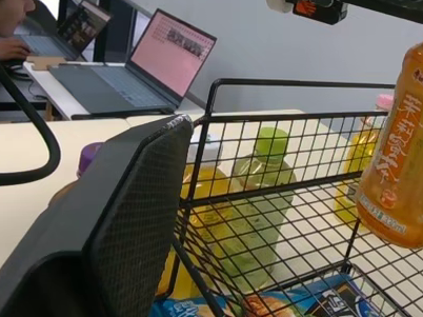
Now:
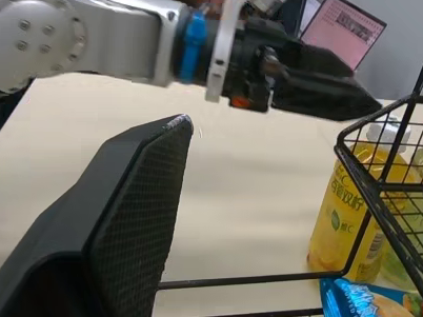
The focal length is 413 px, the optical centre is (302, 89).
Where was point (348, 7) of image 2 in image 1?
[177, 24]
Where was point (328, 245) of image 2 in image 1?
hidden
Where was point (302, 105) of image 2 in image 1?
moved
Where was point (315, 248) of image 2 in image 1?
hidden
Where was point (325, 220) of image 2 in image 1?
hidden
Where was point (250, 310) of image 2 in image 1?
out of view
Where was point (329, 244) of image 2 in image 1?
hidden
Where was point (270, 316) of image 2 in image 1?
out of view
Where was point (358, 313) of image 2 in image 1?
out of view
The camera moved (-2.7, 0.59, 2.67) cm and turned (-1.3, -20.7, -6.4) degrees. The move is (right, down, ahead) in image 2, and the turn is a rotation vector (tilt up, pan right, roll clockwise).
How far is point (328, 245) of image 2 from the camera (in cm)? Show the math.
In image 1: hidden, so can't triangulate
Depth by eye ≈ 32.9 cm
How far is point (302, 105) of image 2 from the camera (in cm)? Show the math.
In image 1: it moved, so can't triangulate
Depth by eye ≈ 27.5 cm
